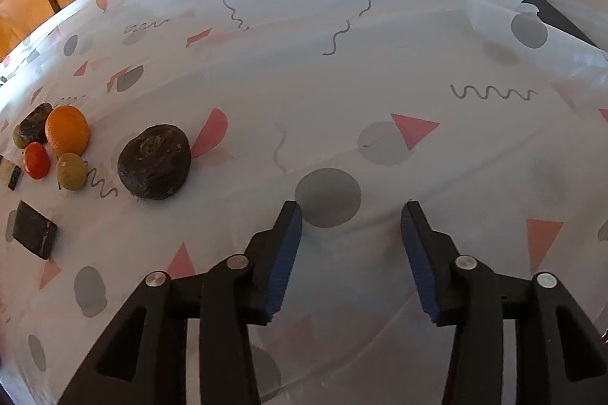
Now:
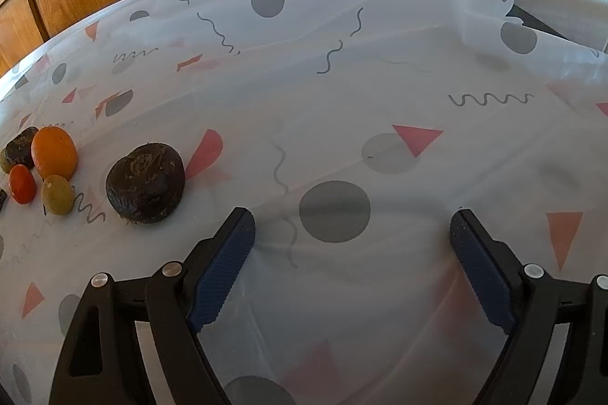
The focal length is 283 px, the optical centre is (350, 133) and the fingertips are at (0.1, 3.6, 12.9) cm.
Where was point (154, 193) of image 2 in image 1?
[161, 174]
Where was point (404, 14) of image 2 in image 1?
out of view
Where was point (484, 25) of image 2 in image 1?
[495, 14]
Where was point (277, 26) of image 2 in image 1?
[286, 2]
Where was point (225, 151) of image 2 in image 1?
[230, 131]
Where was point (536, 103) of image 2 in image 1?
[539, 102]
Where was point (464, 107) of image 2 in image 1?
[465, 99]
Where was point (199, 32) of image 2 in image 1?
[209, 4]
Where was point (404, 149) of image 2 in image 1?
[399, 140]
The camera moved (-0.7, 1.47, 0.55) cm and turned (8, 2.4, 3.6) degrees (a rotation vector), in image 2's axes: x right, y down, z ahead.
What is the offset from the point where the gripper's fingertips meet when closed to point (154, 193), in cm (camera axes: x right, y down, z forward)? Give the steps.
Match in image 1: (161, 174)
Lens distortion: large, but it has little effect on this depth
With the camera's turn undone = (161, 174) rotated by (-8, -2.4, -3.6) degrees = (141, 230)
Shift in y = 230 - 193 = 37 px
Pixels from centre = 230 - 133 = 97 px
Depth = (focal length * move down - pixels from centre * move ahead) / shift = (283 * 1.47 - 97 * 0.55) / 37 = (416.01 - 53.35) / 37 = 362.66 / 37 = 9.8 cm
Right of the camera ≈ -8.4 cm
Down from the camera ≈ 2.6 cm
Offset = (right, down, depth) - fingertips = (-8.4, 2.6, 9.8) - (0.1, 3.6, 12.9) = (-8.5, -1.0, -3.1) cm
Between the fingers? no
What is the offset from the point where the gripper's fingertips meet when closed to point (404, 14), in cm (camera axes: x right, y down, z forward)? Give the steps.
Match in image 1: out of view, so can't triangulate
Estimated depth ≈ 22.1 cm
Right of the camera ≈ 4.6 cm
Down from the camera ≈ -10.0 cm
Offset = (right, down, depth) - fingertips = (4.6, -10.0, 22.1) - (0.1, 3.6, 12.9) = (4.5, -13.6, 9.2) cm
Between the fingers? no
